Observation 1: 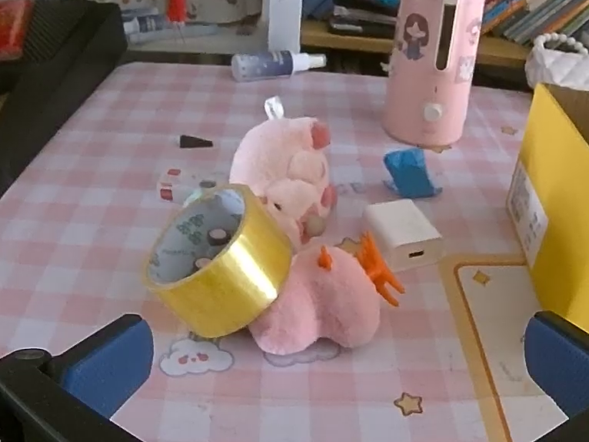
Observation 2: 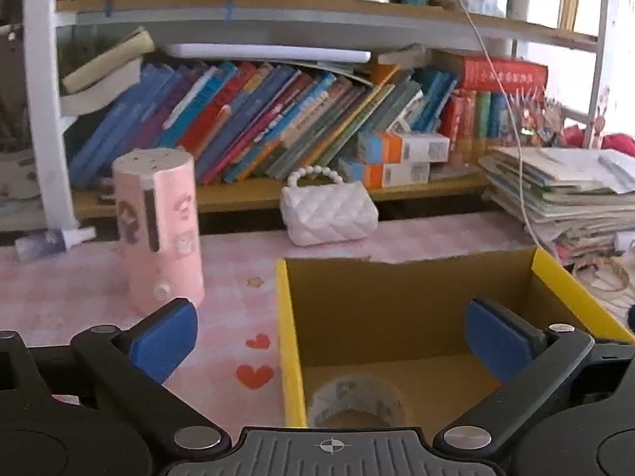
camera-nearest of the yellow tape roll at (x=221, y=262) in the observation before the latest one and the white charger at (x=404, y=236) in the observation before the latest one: the yellow tape roll
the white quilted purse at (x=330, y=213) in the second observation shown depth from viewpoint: 0.621 meters
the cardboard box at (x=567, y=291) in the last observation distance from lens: 0.347 meters
